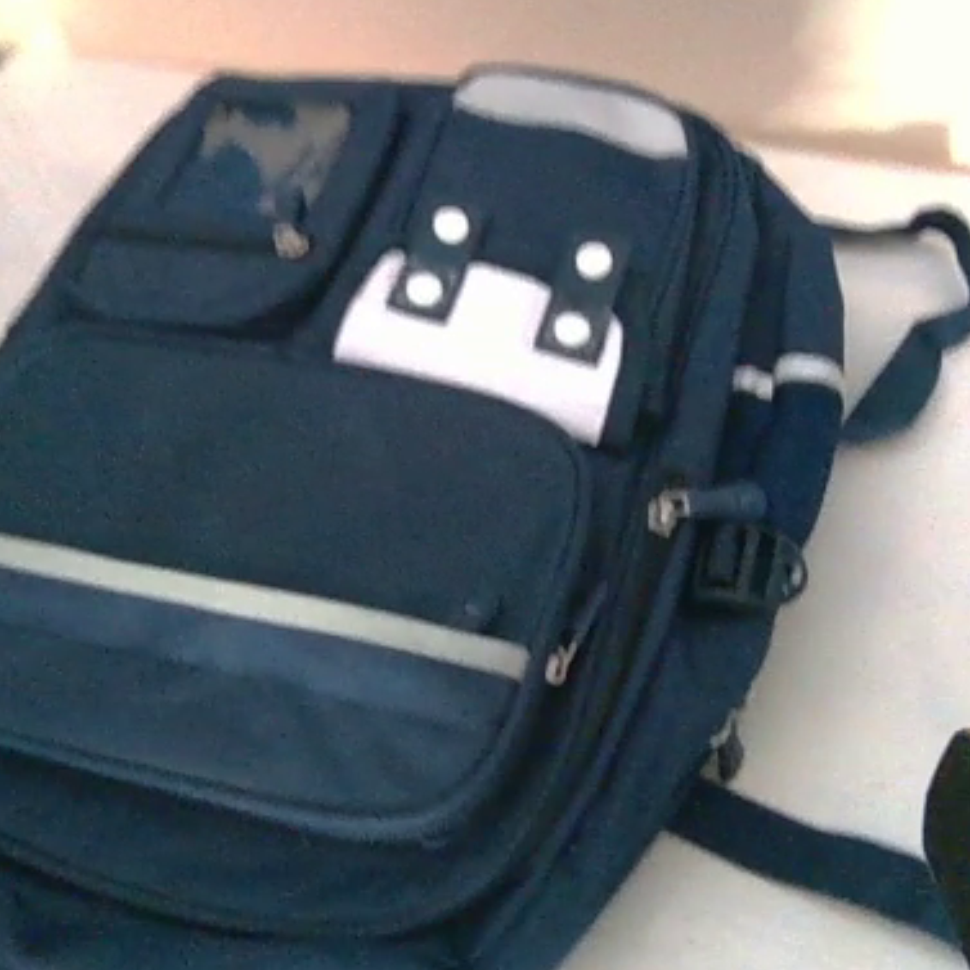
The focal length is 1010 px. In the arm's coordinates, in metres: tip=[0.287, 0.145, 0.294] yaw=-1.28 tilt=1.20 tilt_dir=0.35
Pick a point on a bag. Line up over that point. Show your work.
Bag: pixel (322, 590)
Where the gripper would land: below the picture
Error right in the picture ≈ -0.064 m
Error up in the picture ≈ 0.132 m
Picture right, in the arm's axes = (cos(yaw), sin(yaw)) = (cos(-1.28), sin(-1.28)) = (0.287, -0.958)
Picture up, in the arm's axes = (-sin(yaw), cos(yaw)) = (0.958, 0.287)
Move = error right × picture right + error up × picture up = -0.064 × (0.287, -0.958) + 0.132 × (0.958, 0.287) = (0.108, 0.099) m
Goal = tip + move = (0.287, 0.145) + (0.108, 0.099) = (0.395, 0.244) m
Distance to move = √(0.108² + 0.099²) = 0.147 m
Lined up before the move (within 0.02 m)? 0.147 ≥ 0.02, so no
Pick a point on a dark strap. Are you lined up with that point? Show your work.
Dark strap: pixel (904, 384)
Where the gripper would land: below the picture
Error right in the picture ≈ 0.167 m
Error up in the picture ≈ 0.265 m
Picture right, in the arm's axes = (cos(yaw), sin(yaw)) = (cos(-1.28), sin(-1.28)) = (0.287, -0.958)
Picture up, in the arm's axes = (-sin(yaw), cos(yaw)) = (0.958, 0.287)
Move = error right × picture right + error up × picture up = 0.167 × (0.287, -0.958) + 0.265 × (0.958, 0.287) = (0.302, -0.084) m
Goal = tip + move = (0.287, 0.145) + (0.302, -0.084) = (0.589, 0.061) m
Distance to move = √(0.302² + (-0.084)²) = 0.313 m
Lined up (within 0.02 m)? 0.313 ≥ 0.02, so no
